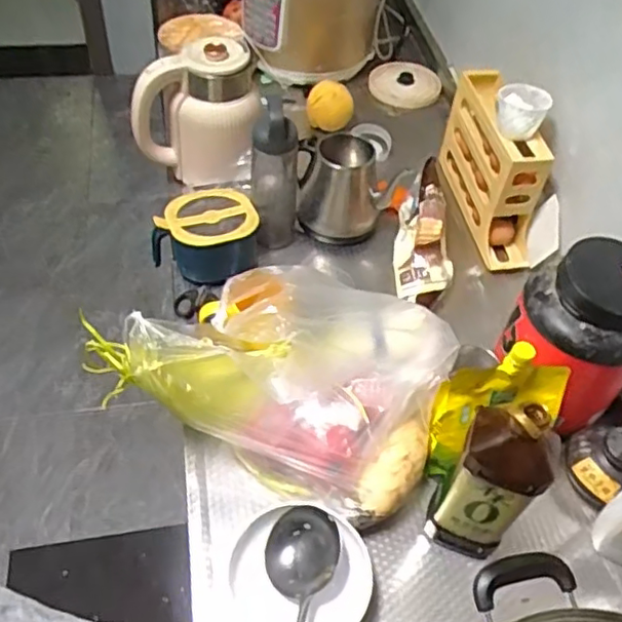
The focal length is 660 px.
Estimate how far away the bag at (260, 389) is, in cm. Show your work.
Endpoints: (80, 320), (429, 437)
Actual span ≈ 45.3 cm
Span in the image = √((429 − 80)² + (437 − 320)²) = 368 px
Distance = focal length × actual span / span in the image = 660 × 45.3 / 368 = 81.2 cm
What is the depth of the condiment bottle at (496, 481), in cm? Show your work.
Endpoints: (537, 404), (456, 552)
Actual span ≈ 17.3 cm
Span in the image = √((537 − 456)² + (552 − 404)²) = 169 px
Distance = focal length × actual span / span in the image = 660 × 17.3 / 169 = 67.6 cm
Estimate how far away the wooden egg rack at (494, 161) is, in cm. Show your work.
Endpoints: (463, 71), (524, 268)
Actual span ≈ 33.9 cm
Span in the image = √((524 − 463)² + (268 − 71)²) = 206 px
Distance = focal length × actual span / span in the image = 660 × 33.9 / 206 = 108.6 cm
